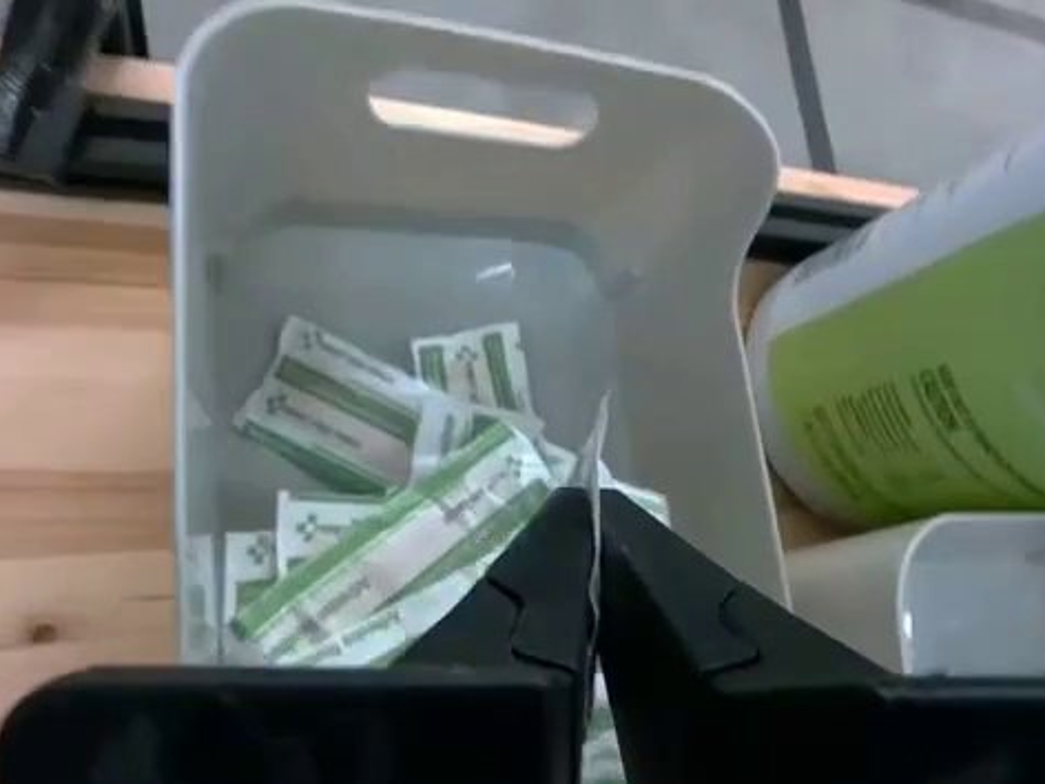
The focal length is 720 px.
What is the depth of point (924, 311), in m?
0.191
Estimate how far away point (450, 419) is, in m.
0.190
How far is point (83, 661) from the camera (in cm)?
16.4
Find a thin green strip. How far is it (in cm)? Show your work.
Location: (370, 408)
Edges: (280, 363), (415, 430)
Apparent span = √((415 - 280)² + (430 - 363)²) = 151 px
Actual span ≈ 4.0 cm
Depth = focal length · actual span / apparent span = 720 · 4.0 / 151 = 19.1 cm
